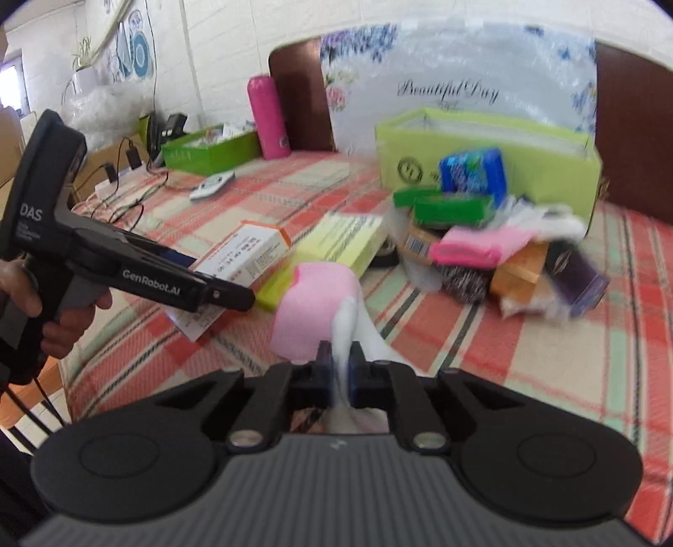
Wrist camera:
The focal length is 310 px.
> Work out how far the pink-cuffed glove @ column 311, row 304 is from the box @ column 248, row 249. Measure in mm.
105 mm.
> how far apart the surface at column 217, row 358 and the surface at column 524, row 160
Measure in mm.
342 mm.
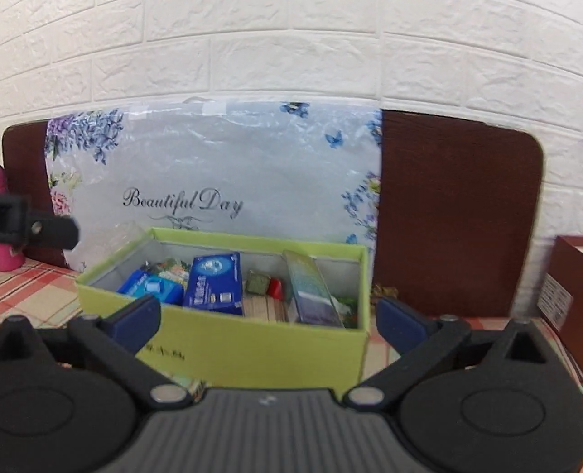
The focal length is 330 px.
> Work out how far the brown board @ column 461, row 212 is from the tall silvery carton @ column 309, row 289. Measure in mm.
197 mm.
> how far apart the surface at column 229, row 444 and the surface at column 427, row 286
Measure in mm.
385 mm.
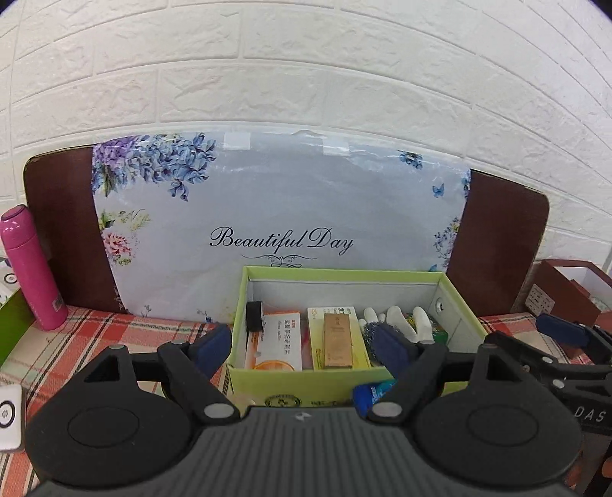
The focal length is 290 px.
> Work out how far the red plaid tablecloth @ column 115, row 329 is from the surface at column 70, row 349. Measure in mm.
80 mm.
> how far apart the surface at column 204, row 112 and the black tape roll @ column 254, row 316
Measure in mm.
249 mm.
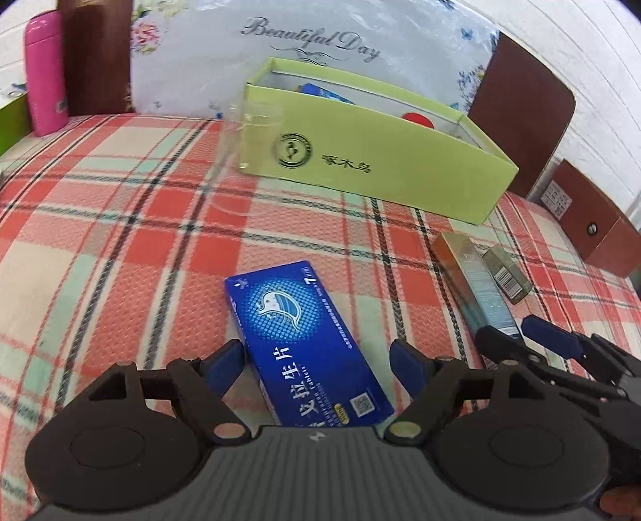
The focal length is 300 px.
> Work out how far the surface at column 432, row 188 is from the surface at column 357, row 71. Measure in mm.
187 mm.
> how far apart the blue carton @ column 305, row 345 and the green box @ column 401, row 176
Measure in mm.
192 mm.
